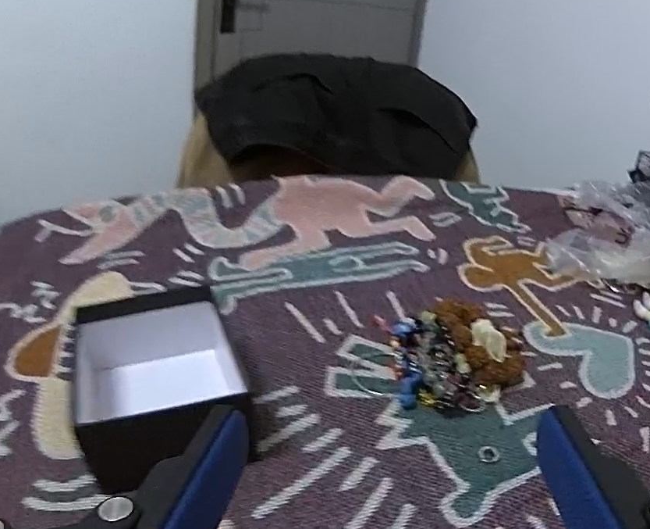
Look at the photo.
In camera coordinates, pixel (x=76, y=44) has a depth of 1395 mm.
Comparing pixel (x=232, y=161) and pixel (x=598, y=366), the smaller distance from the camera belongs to pixel (x=598, y=366).
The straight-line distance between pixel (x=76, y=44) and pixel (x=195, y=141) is 1084 mm.
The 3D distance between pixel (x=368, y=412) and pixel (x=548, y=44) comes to 1243 mm.
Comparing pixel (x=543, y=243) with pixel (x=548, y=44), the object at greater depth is pixel (x=548, y=44).
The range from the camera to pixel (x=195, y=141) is 756 mm.
